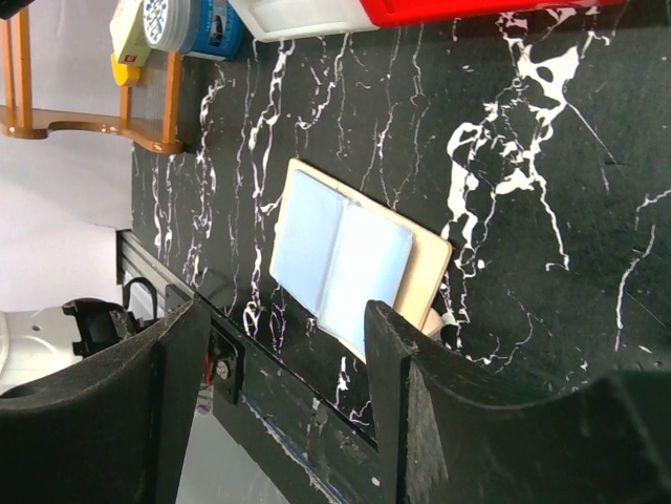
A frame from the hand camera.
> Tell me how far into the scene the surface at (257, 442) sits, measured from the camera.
Approximately 17.4 in.
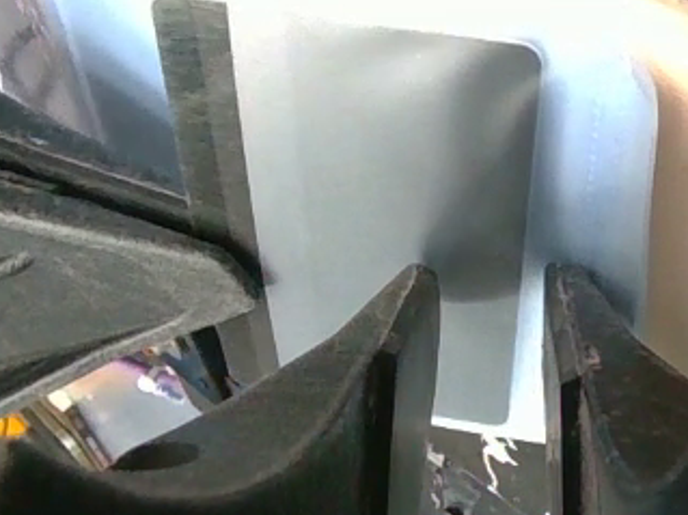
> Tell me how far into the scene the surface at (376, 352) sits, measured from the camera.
Approximately 4.3 in.
